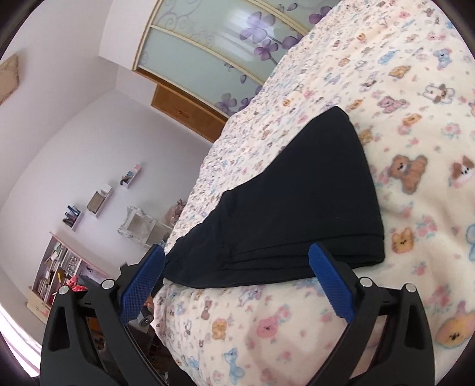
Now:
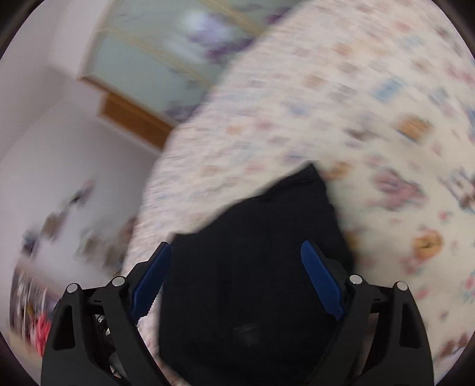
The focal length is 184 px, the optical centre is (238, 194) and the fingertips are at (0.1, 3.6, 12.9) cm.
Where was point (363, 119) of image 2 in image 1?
[370, 76]
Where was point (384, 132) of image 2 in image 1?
[381, 79]
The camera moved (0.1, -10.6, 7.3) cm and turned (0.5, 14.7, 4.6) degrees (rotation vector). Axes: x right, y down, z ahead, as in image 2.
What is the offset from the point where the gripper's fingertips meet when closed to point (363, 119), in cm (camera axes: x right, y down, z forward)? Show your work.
Match in image 1: (370, 76)
Lens distortion: too large to triangulate
Depth ≈ 13.6 cm
Right of the camera ≈ 12.1 cm
Down from the camera ≈ -7.2 cm
From the fingertips = (right, down, depth) - fingertips = (12.1, -7.2, 13.6) - (0.1, 3.6, 12.9) = (12.0, -10.8, 0.7) cm
Between the fingers? no
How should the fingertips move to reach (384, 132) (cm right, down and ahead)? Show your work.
Match in image 1: (381, 79)
Lens distortion: too large to triangulate
Depth ≈ 11.3 cm
Right of the camera ≈ 12.5 cm
Down from the camera ≈ -5.3 cm
From the fingertips = (right, down, depth) - fingertips = (12.5, -5.3, 11.3) - (0.1, 3.6, 12.9) = (12.4, -8.9, -1.6) cm
Between the fingers? no
